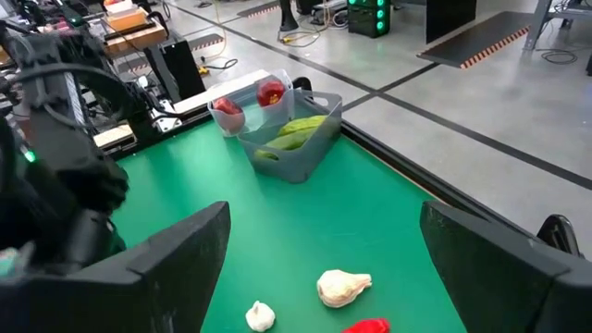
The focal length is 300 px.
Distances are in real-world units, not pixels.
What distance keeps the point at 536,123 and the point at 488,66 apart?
0.880 m

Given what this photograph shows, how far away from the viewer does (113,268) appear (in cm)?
6.0

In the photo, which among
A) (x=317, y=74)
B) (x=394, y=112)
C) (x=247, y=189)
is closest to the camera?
(x=247, y=189)

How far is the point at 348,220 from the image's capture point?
18.41 inches

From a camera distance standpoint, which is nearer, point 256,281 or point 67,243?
point 67,243

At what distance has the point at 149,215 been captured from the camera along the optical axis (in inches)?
21.62

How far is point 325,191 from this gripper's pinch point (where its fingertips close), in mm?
419

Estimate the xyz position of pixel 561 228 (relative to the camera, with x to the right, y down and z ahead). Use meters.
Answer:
(0.321, 0.075, 0.360)

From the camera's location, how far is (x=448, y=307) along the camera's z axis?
34.9 cm

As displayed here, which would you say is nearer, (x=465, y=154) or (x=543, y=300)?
(x=543, y=300)

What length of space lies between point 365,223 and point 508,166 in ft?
5.173

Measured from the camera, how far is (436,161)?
5.716ft

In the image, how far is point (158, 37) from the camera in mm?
1925

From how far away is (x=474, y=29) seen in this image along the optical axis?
3139 millimetres

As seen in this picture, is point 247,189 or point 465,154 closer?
point 247,189

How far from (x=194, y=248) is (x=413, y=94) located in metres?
2.535

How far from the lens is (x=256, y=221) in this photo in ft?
1.629

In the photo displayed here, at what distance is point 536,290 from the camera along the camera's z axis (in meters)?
0.062

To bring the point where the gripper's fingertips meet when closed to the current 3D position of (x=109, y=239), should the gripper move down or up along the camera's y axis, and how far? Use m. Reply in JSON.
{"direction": "down", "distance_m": 0.040}

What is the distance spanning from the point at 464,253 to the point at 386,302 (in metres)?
0.320

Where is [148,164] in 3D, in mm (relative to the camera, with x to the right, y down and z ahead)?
(-331, -5, 677)

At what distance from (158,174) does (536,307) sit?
674mm

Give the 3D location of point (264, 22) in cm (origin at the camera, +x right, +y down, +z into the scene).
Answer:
(-49.5, -228.4, 477.4)

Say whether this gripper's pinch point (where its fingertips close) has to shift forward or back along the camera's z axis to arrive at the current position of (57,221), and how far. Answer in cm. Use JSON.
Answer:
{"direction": "forward", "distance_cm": 9.3}

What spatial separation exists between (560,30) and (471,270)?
3788 millimetres

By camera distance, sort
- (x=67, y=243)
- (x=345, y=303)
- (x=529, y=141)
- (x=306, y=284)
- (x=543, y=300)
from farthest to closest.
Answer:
(x=529, y=141) > (x=306, y=284) > (x=345, y=303) > (x=67, y=243) > (x=543, y=300)

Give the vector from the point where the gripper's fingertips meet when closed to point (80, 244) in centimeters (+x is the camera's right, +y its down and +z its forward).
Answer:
(-16.4, 3.7, 10.4)
